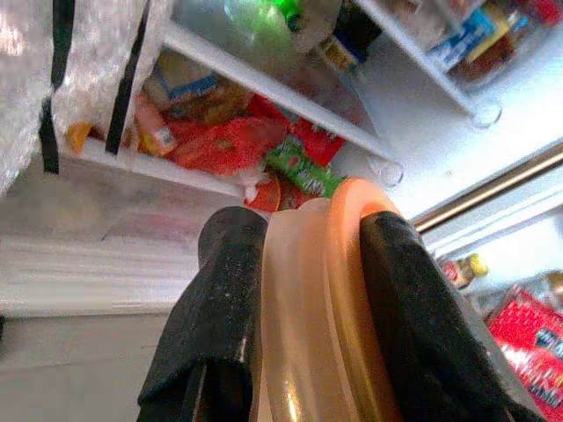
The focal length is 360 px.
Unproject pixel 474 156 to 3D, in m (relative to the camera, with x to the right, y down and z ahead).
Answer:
(0.319, -0.091, 0.595)

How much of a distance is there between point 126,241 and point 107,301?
0.118 meters

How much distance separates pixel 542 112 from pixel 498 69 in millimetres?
97

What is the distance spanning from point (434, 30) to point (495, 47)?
13.2 cm

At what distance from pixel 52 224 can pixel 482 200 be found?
693 mm

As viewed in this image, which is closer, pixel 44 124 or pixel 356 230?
pixel 356 230

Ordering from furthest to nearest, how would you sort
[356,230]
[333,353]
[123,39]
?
[123,39]
[356,230]
[333,353]

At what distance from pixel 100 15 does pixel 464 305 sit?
228 mm

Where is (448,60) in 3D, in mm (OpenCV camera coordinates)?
(233, -213, 504)

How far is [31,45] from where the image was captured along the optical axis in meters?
0.175

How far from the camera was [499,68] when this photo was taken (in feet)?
1.860

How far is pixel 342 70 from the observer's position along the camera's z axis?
734 mm

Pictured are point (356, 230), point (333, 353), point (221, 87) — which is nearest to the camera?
point (333, 353)

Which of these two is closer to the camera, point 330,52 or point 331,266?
point 331,266

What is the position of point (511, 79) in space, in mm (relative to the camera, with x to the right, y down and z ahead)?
(363, -209, 567)

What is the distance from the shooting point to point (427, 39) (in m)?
0.478

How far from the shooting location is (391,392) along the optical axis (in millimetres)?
64

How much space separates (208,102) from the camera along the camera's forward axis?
1.701ft

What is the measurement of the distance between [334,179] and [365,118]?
0.147m

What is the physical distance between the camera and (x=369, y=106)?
0.713m

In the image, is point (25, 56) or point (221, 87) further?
point (221, 87)

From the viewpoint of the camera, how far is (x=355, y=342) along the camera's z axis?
66mm

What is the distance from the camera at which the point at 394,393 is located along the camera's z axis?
0.210ft
